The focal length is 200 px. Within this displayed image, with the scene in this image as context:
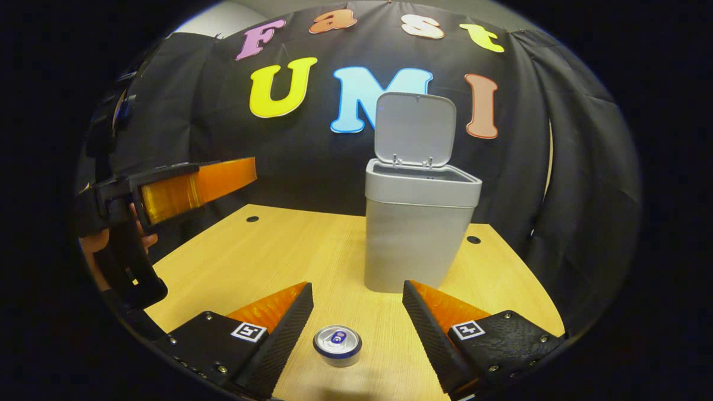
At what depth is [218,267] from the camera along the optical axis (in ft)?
1.217

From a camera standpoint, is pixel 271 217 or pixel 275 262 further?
pixel 271 217

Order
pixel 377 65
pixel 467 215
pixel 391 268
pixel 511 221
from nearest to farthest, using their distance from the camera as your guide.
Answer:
pixel 467 215, pixel 391 268, pixel 377 65, pixel 511 221

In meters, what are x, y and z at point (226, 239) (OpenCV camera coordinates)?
(-0.430, 0.143, 0.505)

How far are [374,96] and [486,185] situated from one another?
0.578 metres

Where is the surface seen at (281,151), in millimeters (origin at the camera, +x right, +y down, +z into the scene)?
(-293, -217, 679)

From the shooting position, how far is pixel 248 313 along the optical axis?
0.081 m

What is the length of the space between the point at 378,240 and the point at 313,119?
1.758 feet

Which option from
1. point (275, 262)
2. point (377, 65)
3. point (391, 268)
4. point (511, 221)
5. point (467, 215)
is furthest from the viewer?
point (511, 221)

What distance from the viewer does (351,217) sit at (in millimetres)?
742

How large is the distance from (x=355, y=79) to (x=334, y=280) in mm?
695

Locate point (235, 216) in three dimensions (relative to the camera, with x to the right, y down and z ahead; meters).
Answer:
(-0.513, 0.074, 0.686)

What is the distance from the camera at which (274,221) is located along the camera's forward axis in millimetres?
676

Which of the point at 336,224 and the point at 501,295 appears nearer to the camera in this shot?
the point at 501,295

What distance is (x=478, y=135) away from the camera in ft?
1.838

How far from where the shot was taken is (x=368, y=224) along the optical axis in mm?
336

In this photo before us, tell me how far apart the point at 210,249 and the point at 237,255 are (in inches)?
4.35

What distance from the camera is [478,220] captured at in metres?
0.695

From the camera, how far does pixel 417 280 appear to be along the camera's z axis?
1.171 ft

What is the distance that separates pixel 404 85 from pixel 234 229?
0.826m

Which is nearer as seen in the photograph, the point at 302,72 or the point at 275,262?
the point at 275,262

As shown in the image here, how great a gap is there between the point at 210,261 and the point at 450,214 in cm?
59.2

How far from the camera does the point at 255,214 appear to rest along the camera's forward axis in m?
0.720
